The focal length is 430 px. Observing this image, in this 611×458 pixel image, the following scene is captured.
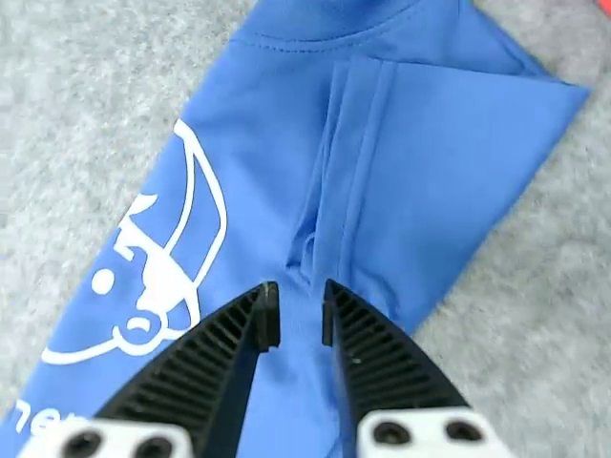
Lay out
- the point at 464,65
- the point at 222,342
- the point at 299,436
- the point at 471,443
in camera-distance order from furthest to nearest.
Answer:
the point at 299,436, the point at 464,65, the point at 222,342, the point at 471,443

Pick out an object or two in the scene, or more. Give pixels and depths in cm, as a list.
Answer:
- blue shirt (430, 173): 19.1 cm

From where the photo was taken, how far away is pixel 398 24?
0.192 m

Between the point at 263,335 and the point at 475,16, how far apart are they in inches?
6.39

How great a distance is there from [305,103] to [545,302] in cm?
14.5

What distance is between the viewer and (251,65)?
0.203m

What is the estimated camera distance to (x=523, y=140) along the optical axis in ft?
0.606

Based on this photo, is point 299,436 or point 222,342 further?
point 299,436

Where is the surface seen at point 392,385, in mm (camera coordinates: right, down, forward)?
(20, 32, 87)

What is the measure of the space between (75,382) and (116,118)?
0.470 ft

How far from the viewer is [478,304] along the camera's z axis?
208 mm

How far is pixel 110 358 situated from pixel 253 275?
0.092m

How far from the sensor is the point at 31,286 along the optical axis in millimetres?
236

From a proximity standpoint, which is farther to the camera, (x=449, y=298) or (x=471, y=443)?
(x=449, y=298)

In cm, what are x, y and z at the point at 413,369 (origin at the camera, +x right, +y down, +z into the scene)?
(2.5, 3.0, 9.1)

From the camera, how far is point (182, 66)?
0.719 ft

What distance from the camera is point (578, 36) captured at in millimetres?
195

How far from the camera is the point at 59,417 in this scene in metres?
0.241
